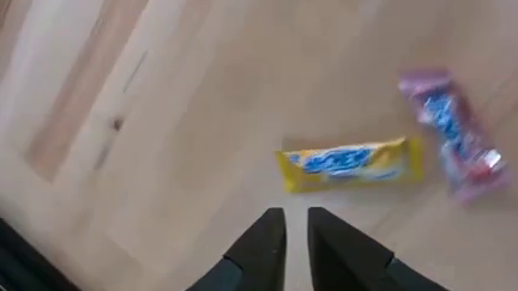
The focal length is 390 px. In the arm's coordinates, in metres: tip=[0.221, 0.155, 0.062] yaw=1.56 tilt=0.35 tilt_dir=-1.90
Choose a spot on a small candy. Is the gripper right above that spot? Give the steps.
Small candy: at (380, 162)
Going straight down, the gripper lands at: (340, 165)
Gap right in the image ≈ 0.017 m
Gap up in the image ≈ 0.002 m
Image right, in the arm's axes = (cos(yaw), sin(yaw)) = (cos(1.56), sin(1.56)) = (0.011, 1.000)
Image up, in the arm's axes = (-sin(yaw), cos(yaw)) = (-1.000, 0.011)
Move = gap right × image right + gap up × image up = 0.017 × (0.011, 1.000) + 0.002 × (-1.000, 0.011) = (-0.002, 0.017) m
New position = tip + move = (0.221, 0.155) + (-0.002, 0.017) = (0.219, 0.172) m
Distance to move = √((-0.002)² + 0.017²) = 0.017 m
Lined up (within 0.02 m)? 0.017 < 0.02, so yes
